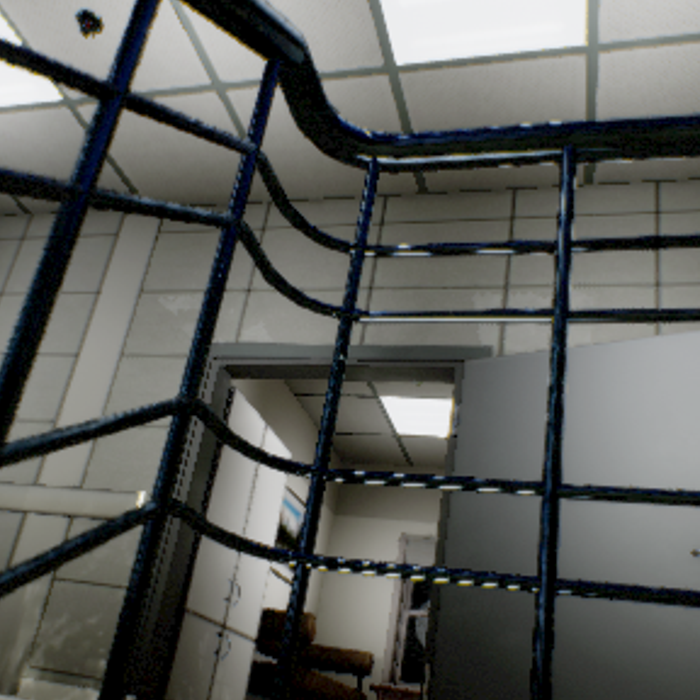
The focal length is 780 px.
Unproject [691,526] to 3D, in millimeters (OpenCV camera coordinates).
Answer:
(1442, 754, 3262)

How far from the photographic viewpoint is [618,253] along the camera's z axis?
4.48m

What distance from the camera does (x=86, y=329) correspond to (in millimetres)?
5228

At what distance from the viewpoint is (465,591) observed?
11.9ft

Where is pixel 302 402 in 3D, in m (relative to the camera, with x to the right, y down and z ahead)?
(-0.51, 0.58, 8.26)

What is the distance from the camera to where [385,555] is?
9055 millimetres

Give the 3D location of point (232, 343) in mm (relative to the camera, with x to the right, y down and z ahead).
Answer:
(-735, -22, 4837)

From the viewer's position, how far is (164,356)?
16.3 feet

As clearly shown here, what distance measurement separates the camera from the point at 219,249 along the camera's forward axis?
98 cm

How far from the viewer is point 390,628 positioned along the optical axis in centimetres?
859

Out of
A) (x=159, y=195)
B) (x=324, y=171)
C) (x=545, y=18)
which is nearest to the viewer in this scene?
(x=545, y=18)

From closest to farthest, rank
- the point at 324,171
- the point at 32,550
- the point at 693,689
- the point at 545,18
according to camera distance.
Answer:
the point at 693,689
the point at 545,18
the point at 32,550
the point at 324,171

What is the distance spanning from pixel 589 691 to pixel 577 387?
142 centimetres

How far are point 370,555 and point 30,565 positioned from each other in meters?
8.79

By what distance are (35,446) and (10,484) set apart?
14.8ft

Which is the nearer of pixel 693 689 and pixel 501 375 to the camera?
pixel 693 689

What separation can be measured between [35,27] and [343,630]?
6845 millimetres

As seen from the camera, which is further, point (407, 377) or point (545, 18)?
point (407, 377)

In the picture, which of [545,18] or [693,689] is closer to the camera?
[693,689]

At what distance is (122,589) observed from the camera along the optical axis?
13.9 ft

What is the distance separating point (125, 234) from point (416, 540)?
17.0 ft

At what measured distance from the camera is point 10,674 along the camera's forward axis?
4109mm

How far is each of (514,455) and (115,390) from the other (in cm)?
256
